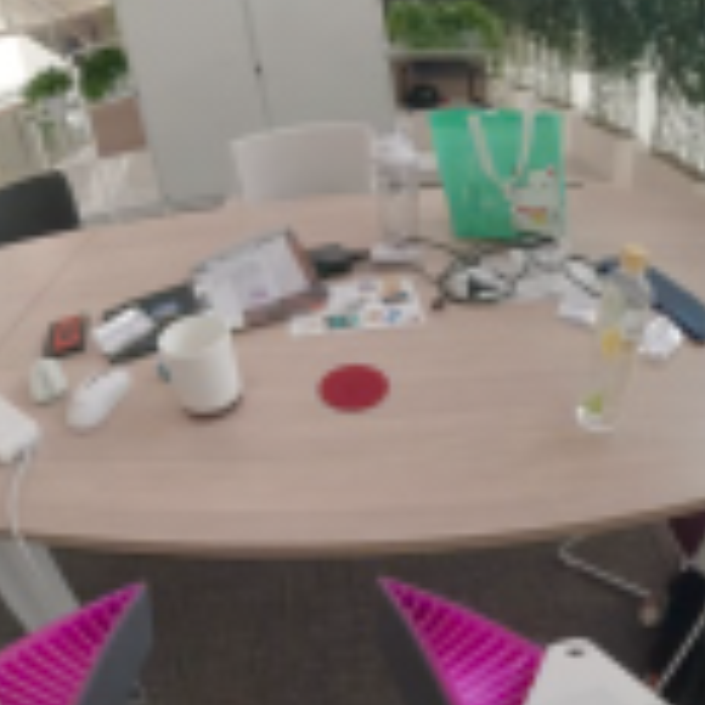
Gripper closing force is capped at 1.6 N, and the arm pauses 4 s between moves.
- Which one is closer up, the spot at pixel (197,525) or the spot at pixel (446,33)? Return JSON.
- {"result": "spot at pixel (197,525)"}
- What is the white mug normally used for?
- Holding drinks
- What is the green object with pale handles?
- It is a green carrier bag with a white cartoon figure on it.
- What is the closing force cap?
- 1.6 N
- How far into the scene is the spot at pixel (349,325), counting from the camera in centimeters? Return JSON.
- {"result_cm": 82.4}
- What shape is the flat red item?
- Round, like a disc
